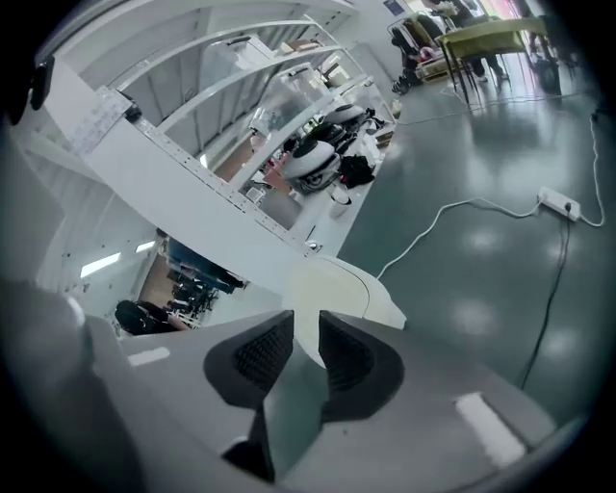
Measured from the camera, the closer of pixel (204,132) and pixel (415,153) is pixel (204,132).
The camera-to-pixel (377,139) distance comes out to 145.5 centimetres.
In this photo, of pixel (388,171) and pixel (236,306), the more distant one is pixel (236,306).
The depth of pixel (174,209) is 38.1 centimetres.
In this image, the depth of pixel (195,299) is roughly 398.3 centimetres.
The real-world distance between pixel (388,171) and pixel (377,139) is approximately 85.7 centimetres.
